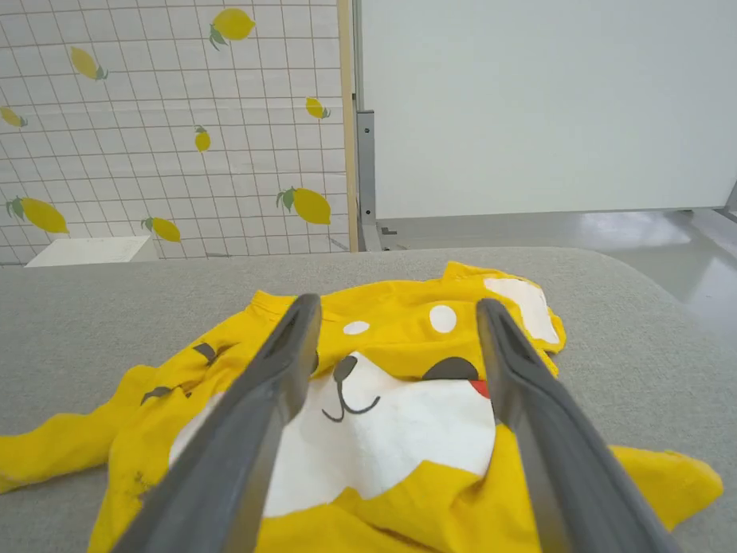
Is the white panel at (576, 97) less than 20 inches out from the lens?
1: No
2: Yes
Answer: 1
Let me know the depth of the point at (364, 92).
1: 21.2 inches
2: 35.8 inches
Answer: 2
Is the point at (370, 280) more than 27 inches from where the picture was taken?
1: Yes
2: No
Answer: 2
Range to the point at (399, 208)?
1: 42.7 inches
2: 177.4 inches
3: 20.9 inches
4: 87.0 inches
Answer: 1
